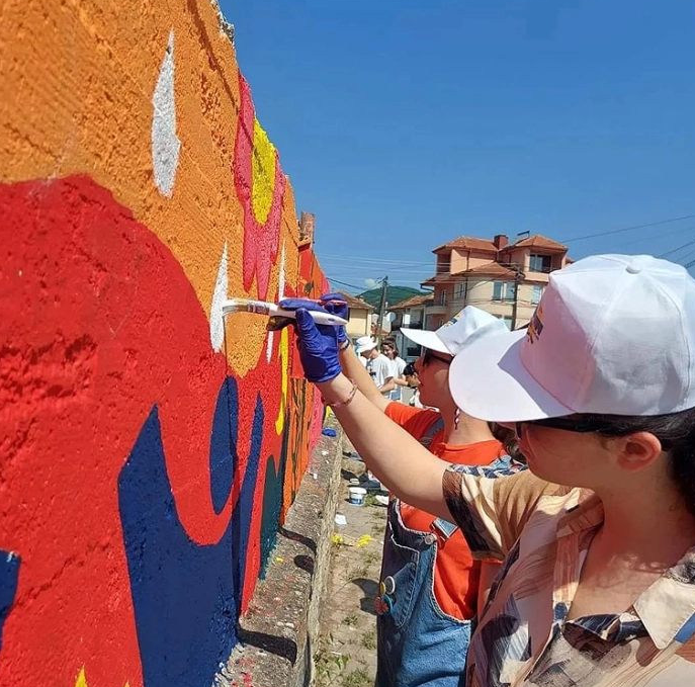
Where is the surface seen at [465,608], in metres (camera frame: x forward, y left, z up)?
(2.09, -0.38, -0.84)

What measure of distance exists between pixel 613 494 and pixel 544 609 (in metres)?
0.26

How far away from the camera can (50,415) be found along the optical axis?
920 millimetres

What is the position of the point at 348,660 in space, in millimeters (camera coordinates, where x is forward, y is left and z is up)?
(4038, -6, -1947)

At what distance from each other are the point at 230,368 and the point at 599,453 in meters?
1.36

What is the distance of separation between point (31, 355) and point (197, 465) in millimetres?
1041

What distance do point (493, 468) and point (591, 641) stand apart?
2.93 ft

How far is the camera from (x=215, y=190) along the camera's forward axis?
183cm

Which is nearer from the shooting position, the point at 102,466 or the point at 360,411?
the point at 102,466

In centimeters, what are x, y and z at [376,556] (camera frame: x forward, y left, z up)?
(589, -26, -191)

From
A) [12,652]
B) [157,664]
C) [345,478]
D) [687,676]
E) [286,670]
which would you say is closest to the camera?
[12,652]

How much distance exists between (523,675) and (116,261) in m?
1.04

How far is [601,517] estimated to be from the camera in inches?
52.8

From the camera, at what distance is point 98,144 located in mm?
1022

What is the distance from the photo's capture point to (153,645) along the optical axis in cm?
151

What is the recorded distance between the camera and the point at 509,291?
3989cm

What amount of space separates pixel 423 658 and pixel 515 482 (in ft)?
2.79

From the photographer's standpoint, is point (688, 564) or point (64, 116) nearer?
point (64, 116)

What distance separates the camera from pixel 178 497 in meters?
1.67

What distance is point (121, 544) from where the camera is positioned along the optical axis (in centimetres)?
126

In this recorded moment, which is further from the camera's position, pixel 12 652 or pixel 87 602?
pixel 87 602

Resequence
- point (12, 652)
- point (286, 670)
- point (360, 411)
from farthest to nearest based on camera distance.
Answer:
point (286, 670) → point (360, 411) → point (12, 652)

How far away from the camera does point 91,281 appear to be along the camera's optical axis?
1021mm
